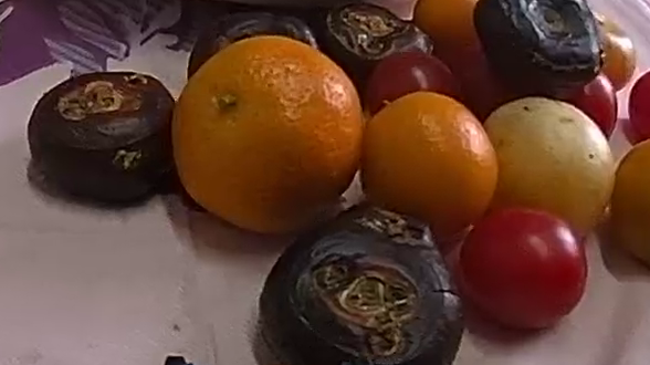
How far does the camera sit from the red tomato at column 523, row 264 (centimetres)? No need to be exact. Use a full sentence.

Looking through the camera, the red tomato at column 523, row 264 is about 15 centimetres away.

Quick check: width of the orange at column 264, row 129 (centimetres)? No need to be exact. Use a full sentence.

A gripper closing on the orange at column 264, row 129 needs an opening of about 5 centimetres.

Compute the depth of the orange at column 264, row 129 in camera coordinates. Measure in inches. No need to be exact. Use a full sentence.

Seen from the camera, the orange at column 264, row 129 lies at a depth of 6 inches.

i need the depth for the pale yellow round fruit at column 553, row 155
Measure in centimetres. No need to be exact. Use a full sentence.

The pale yellow round fruit at column 553, row 155 appears at a camera distance of 17 centimetres.

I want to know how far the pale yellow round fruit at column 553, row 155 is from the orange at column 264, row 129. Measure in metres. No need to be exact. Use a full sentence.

The 3D distance between the pale yellow round fruit at column 553, row 155 and the orange at column 264, row 129 comes to 0.08 metres.

